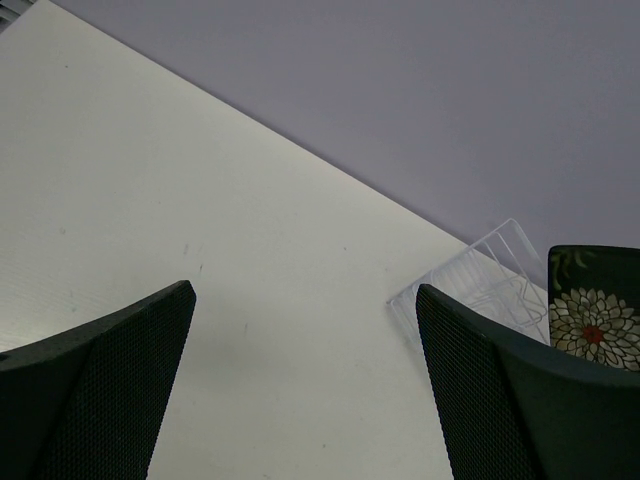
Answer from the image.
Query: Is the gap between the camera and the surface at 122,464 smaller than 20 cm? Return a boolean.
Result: True
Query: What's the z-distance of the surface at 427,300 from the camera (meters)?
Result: 0.134 m.
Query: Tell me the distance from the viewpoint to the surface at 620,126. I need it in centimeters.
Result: 53.7 cm.
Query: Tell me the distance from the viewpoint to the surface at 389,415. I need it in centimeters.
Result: 51.4 cm.
